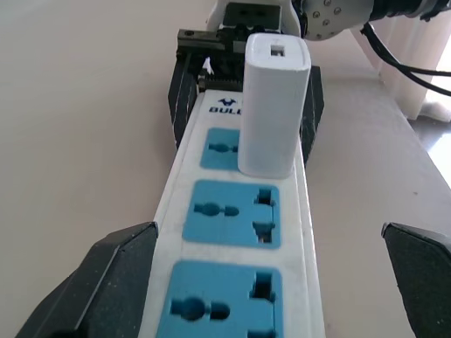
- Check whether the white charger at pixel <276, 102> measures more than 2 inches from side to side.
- No.
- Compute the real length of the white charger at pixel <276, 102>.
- About 2.3 inches.
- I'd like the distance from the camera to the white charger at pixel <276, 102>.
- About 4.9 inches.
